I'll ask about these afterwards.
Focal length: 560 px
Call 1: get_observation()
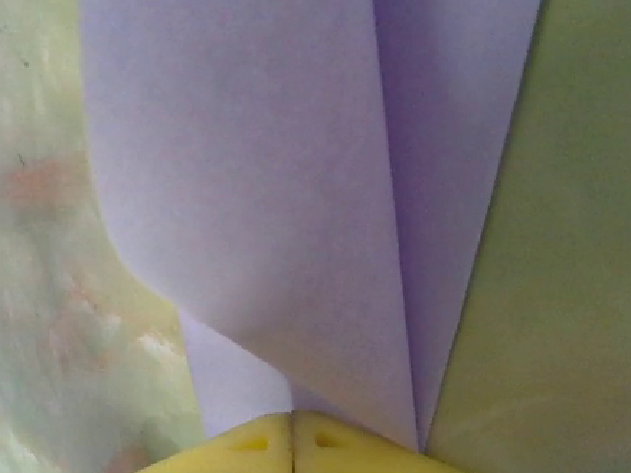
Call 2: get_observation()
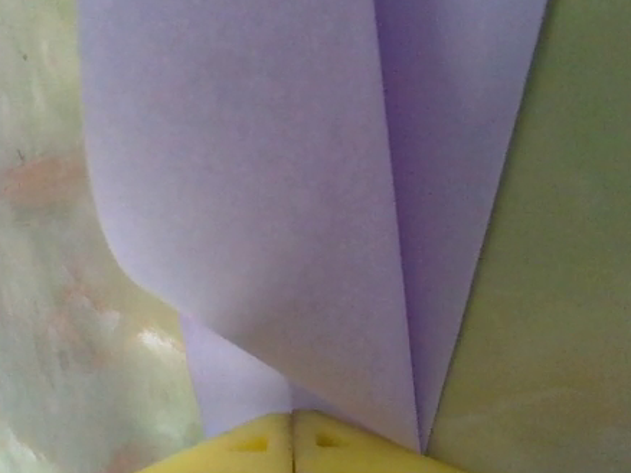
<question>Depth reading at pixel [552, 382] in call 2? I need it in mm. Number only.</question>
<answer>63</answer>
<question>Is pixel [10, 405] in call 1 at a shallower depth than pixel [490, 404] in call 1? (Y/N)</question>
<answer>N.</answer>
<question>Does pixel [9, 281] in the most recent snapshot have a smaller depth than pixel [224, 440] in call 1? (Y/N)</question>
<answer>N.</answer>
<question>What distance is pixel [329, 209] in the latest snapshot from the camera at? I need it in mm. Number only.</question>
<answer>72</answer>
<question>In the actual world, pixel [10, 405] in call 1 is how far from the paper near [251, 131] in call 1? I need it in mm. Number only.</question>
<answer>222</answer>
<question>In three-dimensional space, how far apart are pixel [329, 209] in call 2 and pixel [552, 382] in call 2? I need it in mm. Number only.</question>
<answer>32</answer>
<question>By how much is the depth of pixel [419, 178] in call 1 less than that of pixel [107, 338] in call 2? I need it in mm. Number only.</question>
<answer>76</answer>
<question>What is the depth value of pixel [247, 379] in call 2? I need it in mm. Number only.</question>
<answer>102</answer>
